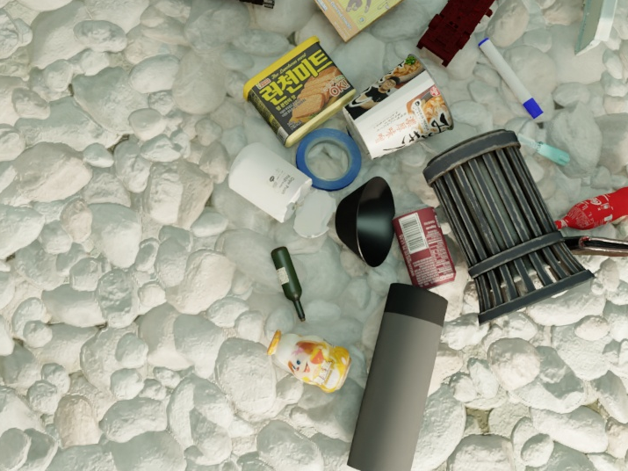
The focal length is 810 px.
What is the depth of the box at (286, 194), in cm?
111.5
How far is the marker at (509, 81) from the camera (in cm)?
121.9
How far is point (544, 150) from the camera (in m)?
1.131
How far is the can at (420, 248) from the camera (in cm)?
112.0
